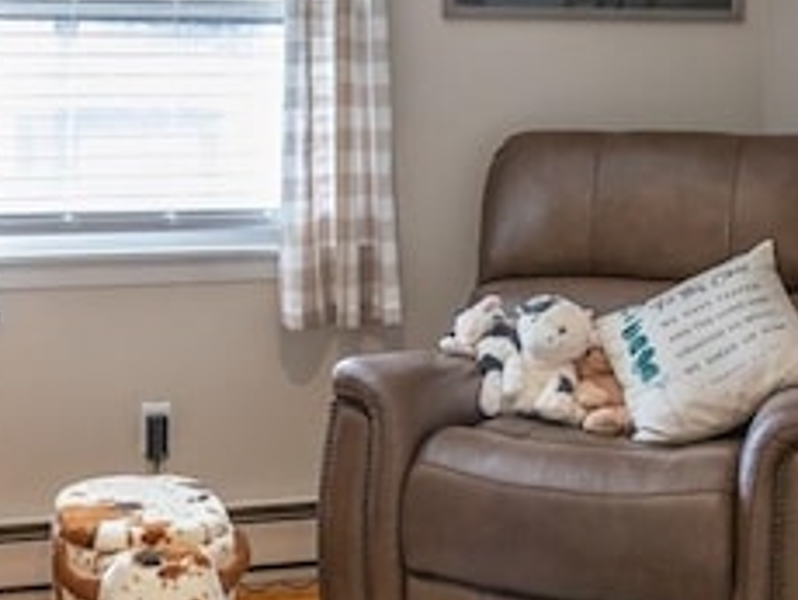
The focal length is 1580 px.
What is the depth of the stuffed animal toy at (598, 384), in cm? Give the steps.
Opposite edges: (594, 345), (610, 436)
True size: about 17.1 cm
Apparent size = sqrt((610 - 594)^2 + (436 - 345)^2) = 92 px
Depth = focal length * true size / apparent size = 1580 * 17.1 / 92 = 293.7 cm
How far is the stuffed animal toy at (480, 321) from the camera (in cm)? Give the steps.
Opposite edges: (439, 349), (508, 306)
True size: about 16.2 cm
Apparent size = sqrt((508 - 439)^2 + (349 - 306)^2) = 81 px
Depth = focal length * true size / apparent size = 1580 * 16.2 / 81 = 316.0 cm
